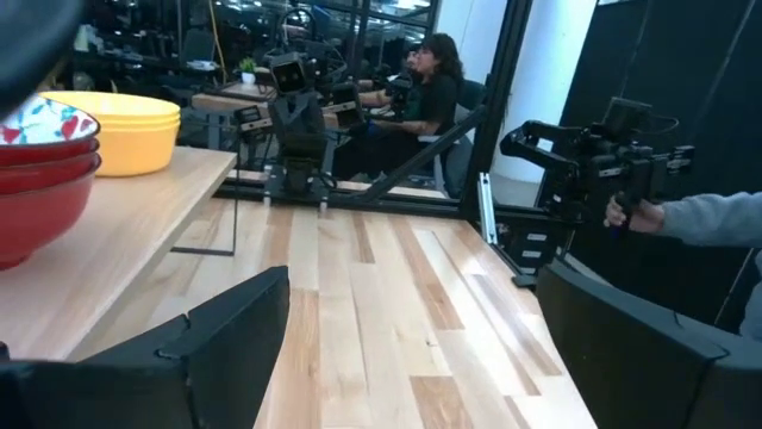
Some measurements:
### Where is the yellow bowl @ (136, 149) left-right relative to the gripper fingers, and how far? Answer in a sentence.
The TCP must translate sideways to align with the yellow bowl @ (136, 149), by 0.234 metres to the left.

### After a 0.5 metres push forward along its pointing axis, is the end effector still shy of the yellow bowl @ (136, 149)? (yes/no)
No.

